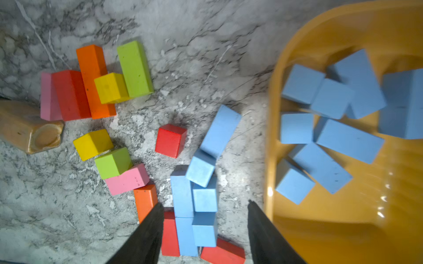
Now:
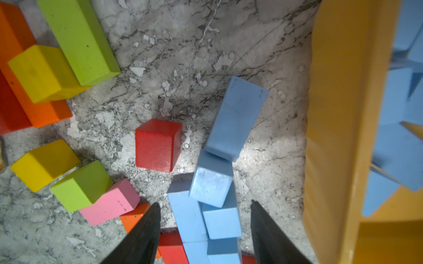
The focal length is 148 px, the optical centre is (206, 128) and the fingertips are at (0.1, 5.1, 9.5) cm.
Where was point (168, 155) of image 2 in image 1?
[176, 147]
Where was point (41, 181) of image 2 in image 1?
[90, 153]
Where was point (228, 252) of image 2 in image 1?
[207, 224]
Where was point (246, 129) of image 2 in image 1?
[227, 137]
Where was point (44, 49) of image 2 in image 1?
[116, 75]
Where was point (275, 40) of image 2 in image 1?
[249, 86]
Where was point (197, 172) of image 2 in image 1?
[193, 160]
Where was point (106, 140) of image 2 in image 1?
[134, 134]
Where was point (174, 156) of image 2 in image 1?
[179, 148]
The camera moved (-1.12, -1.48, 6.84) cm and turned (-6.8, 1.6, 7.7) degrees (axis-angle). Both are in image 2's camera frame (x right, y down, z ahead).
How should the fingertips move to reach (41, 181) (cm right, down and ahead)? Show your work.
Same point in image 1: (90, 153)
Lens distortion: small
With the camera's turn undone = (90, 153) rotated by (6.8, -1.6, -7.7) degrees = (89, 151)
Disparity in x = 89 - 41 = 48 px
Pixels from centre = 89 - 206 = -117 px
Depth = (focal length × move right - pixels from centre × move ahead) / disparity = (148 × (-1.12) - (-117) × 6.84) / 48 = (-165.76 - (-800.28)) / 48 = 634.52 / 48 = 13.2 cm
Right of the camera ≈ -14.7 cm
Down from the camera ≈ 4.5 cm
From the fingertips = (right, down, depth) - fingertips = (-14.7, 4.5, 13.2) - (0.1, 5.1, 9.5) = (-14.8, -0.6, 3.7) cm
Would the fingertips close on that exact spot? no
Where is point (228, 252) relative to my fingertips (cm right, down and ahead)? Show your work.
Same point in image 1: (207, 224)
Lens distortion: small
With the camera's turn undone = (207, 224) rotated by (6.8, -1.6, -7.7) degrees = (214, 200)
Disparity in y = 200 - 252 = -52 px
Pixels from centre = 200 - 128 = 72 px
Depth = (focal length × move down - pixels from centre × move ahead) / disparity = (148 × (-1.48) - 72 × 6.84) / (-52) = (-219.04 - 492.48) / (-52) = -711.52 / (-52) = 13.7 cm
Right of the camera ≈ 2.1 cm
Down from the camera ≈ 10.7 cm
From the fingertips = (right, down, depth) - fingertips = (2.1, 10.7, 13.7) - (0.1, 5.1, 9.5) = (2.0, 5.6, 4.2) cm
Would the fingertips close on that exact spot? no
